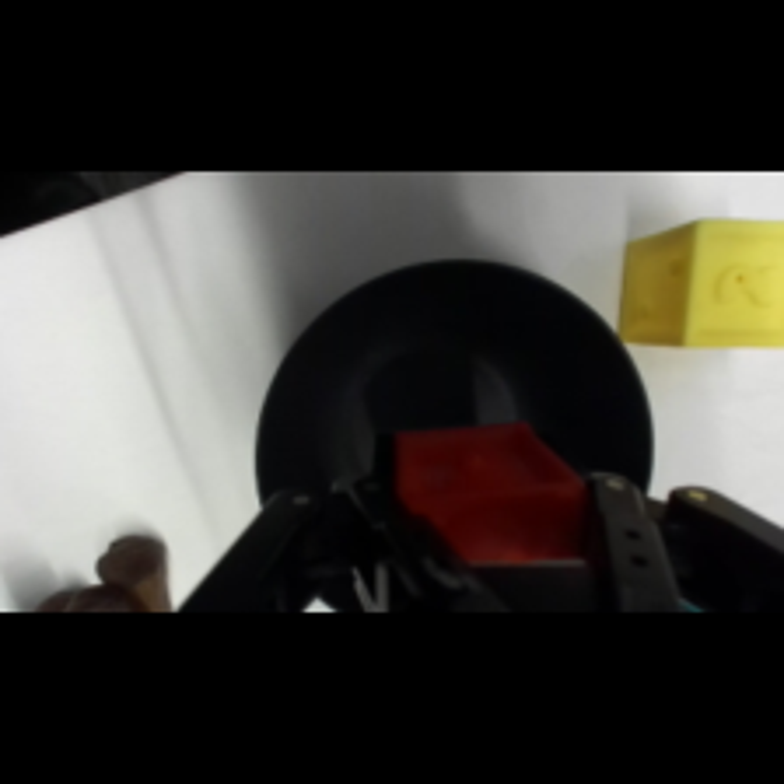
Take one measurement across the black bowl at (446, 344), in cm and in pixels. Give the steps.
Actual size: about 15.7 cm
Edge pixels: (275, 383), (636, 373)
Apparent size = sqrt((636 - 275)^2 + (383 - 373)^2) = 361 px
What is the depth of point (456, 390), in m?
0.243
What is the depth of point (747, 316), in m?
0.196
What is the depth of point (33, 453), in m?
0.244
